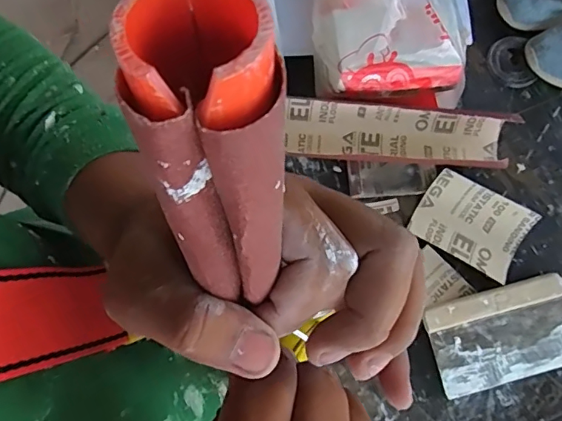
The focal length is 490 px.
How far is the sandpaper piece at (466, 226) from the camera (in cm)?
66.1
